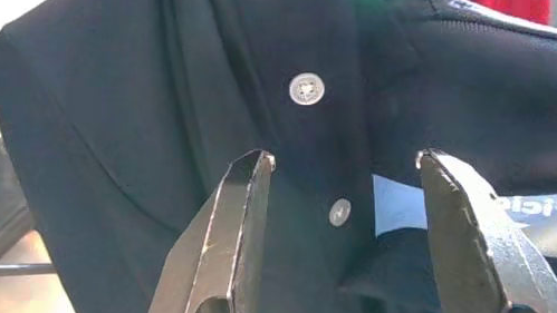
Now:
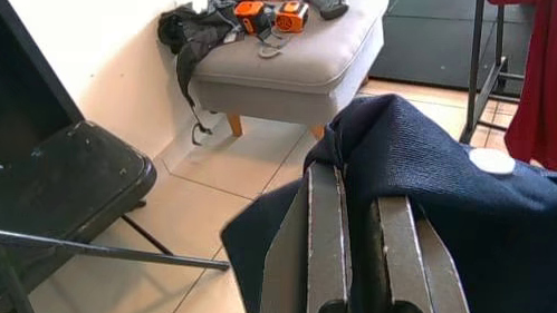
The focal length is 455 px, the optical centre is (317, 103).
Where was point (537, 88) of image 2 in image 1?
hidden
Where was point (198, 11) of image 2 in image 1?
hidden
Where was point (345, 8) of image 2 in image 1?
out of view
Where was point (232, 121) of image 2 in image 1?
hidden
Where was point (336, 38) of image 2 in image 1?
hidden
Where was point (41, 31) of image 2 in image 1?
out of view
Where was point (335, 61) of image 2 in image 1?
hidden
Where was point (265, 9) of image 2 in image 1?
out of view
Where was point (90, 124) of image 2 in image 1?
out of view
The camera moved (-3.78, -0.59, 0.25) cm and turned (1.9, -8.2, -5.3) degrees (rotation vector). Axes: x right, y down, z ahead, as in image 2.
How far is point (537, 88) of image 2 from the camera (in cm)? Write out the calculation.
Match in image 1: hidden, so can't triangulate
Depth: about 91.0 cm
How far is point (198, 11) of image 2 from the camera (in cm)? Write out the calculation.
Match in image 1: hidden, so can't triangulate
Depth: about 126.0 cm
